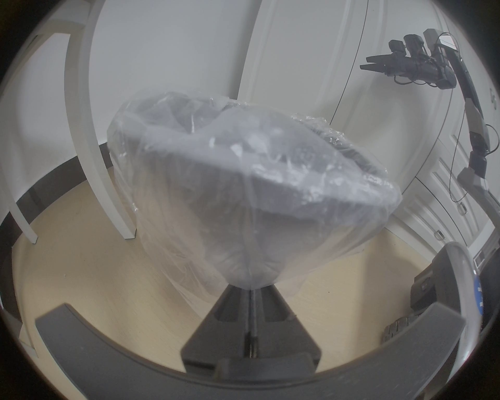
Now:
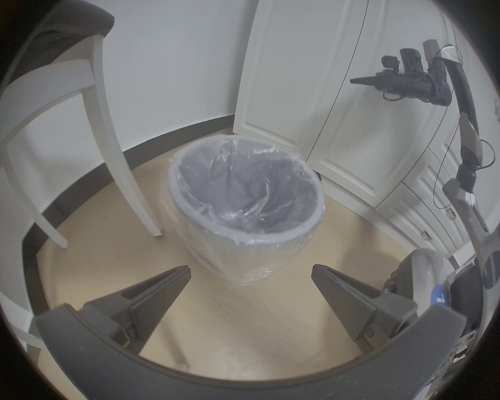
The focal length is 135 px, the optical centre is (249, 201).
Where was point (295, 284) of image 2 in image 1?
[316, 303]
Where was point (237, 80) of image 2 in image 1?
[237, 77]
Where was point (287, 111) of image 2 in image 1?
[293, 101]
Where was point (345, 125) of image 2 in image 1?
[356, 115]
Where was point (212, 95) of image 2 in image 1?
[211, 90]
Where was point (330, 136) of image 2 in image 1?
[341, 127]
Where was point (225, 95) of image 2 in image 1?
[224, 92]
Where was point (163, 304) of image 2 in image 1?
on the gripper
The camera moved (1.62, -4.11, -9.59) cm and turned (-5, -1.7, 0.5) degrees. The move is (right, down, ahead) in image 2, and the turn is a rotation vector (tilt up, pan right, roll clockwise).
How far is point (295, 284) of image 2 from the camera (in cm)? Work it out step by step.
In image 1: (316, 303)
Lens distortion: too large to triangulate
Depth: about 31.5 cm
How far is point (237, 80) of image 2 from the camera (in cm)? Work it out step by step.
In image 1: (237, 77)
Lens distortion: too large to triangulate
Depth: about 68.4 cm
